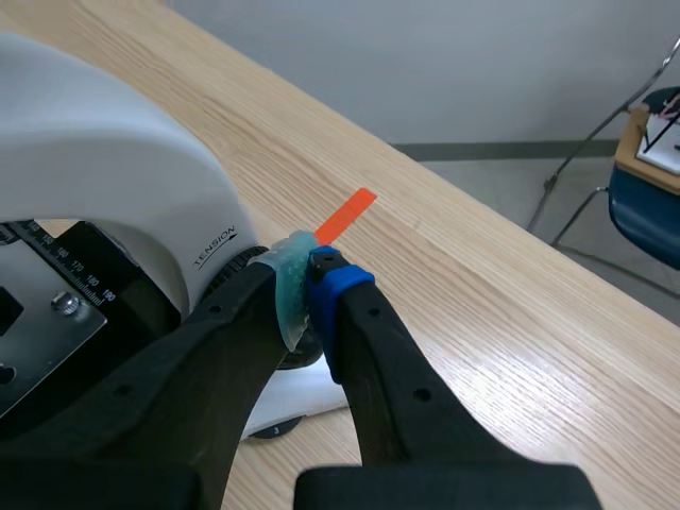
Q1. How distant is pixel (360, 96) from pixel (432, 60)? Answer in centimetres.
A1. My estimate is 20.9 centimetres.

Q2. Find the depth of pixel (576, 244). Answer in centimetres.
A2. Roughly 132.6 centimetres from the viewpoint.

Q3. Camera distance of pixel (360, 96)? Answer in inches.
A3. Somewhere near 43.6 inches.

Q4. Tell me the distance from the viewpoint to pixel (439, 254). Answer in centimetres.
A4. 40.6 centimetres from the camera.

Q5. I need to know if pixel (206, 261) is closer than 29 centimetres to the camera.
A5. yes

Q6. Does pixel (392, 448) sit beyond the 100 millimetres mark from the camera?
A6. no

